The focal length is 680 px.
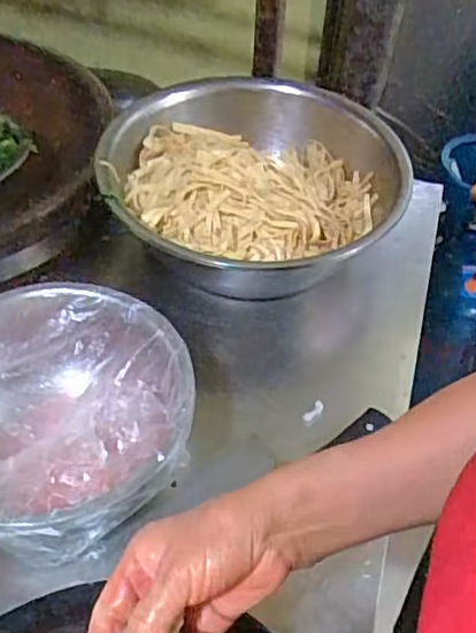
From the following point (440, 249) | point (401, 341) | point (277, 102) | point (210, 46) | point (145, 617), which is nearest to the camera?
point (145, 617)

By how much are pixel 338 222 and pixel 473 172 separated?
1.718 feet

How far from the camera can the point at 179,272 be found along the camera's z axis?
0.770m

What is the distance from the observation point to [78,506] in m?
0.496

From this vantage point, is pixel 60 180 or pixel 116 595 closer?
pixel 116 595

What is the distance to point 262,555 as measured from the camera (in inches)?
14.62

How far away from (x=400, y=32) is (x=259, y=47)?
0.888 feet

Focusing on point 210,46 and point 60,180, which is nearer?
point 60,180

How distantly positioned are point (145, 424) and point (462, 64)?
1265mm

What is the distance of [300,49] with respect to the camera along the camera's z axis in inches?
56.44

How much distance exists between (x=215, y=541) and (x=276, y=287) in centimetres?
44.5

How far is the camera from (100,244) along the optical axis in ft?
2.529

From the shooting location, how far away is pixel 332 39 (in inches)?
51.34

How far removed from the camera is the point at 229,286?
0.770 m

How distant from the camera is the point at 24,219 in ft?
2.445

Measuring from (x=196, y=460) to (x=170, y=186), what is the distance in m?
0.322

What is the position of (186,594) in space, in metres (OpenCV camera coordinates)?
(-0.027, 0.149, 0.355)

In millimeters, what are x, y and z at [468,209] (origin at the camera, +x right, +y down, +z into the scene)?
(411, -190, 1206)

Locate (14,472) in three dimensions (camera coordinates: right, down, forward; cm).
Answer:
(-17.8, 12.6, 54.9)

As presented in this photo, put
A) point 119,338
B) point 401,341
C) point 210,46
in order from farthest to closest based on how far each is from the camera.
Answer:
point 210,46
point 401,341
point 119,338

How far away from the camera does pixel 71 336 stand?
634 millimetres

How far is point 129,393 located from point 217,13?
105.5 cm

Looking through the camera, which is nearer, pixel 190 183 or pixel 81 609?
pixel 81 609
